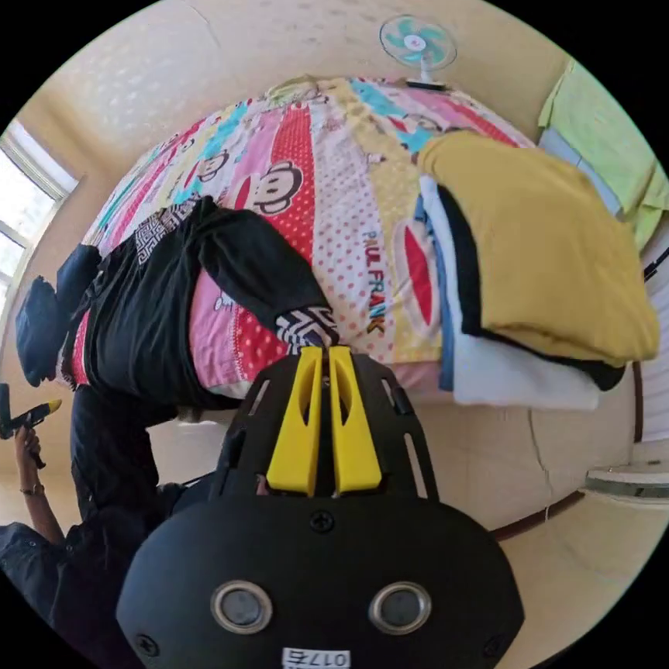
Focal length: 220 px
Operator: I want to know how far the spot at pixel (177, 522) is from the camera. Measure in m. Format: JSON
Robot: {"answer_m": 0.03}
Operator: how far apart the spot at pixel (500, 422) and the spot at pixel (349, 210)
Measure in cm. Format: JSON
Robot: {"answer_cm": 91}
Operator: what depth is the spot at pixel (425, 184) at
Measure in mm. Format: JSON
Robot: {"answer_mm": 270}
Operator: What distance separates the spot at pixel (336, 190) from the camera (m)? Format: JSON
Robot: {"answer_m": 0.34}
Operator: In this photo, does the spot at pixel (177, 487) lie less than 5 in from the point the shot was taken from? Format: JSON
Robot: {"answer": false}
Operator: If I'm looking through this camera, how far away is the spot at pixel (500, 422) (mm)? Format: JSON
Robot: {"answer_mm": 683}
